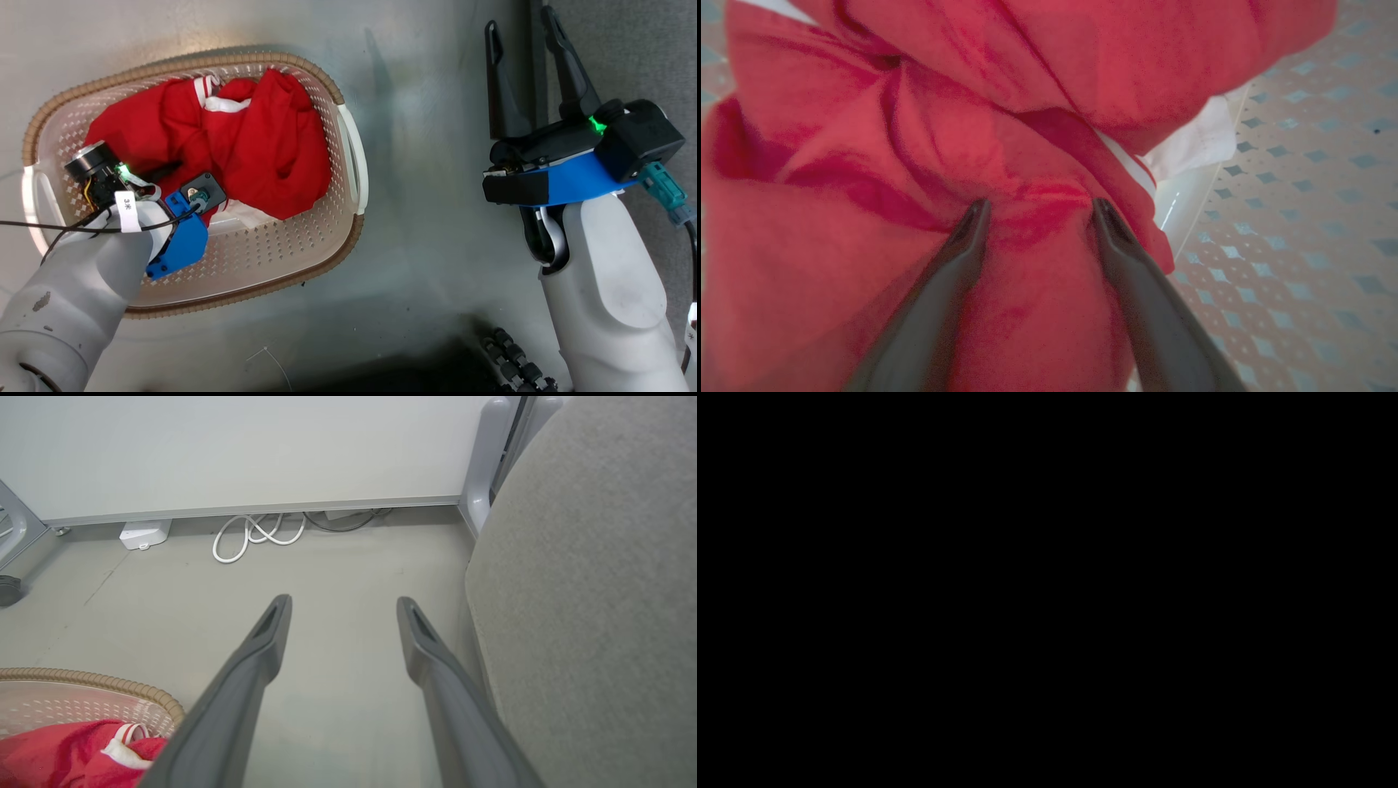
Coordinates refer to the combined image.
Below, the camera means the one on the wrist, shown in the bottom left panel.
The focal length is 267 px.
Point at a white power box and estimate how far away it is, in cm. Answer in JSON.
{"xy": [144, 534], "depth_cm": 58.1}
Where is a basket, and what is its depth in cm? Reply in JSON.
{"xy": [109, 681], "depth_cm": 22.4}
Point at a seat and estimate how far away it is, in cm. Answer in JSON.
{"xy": [599, 587], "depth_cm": 12.3}
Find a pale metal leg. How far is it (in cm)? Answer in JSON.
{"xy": [482, 450], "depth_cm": 43.6}
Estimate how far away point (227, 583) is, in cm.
50.6
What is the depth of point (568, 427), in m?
0.165
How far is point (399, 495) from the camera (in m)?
0.506
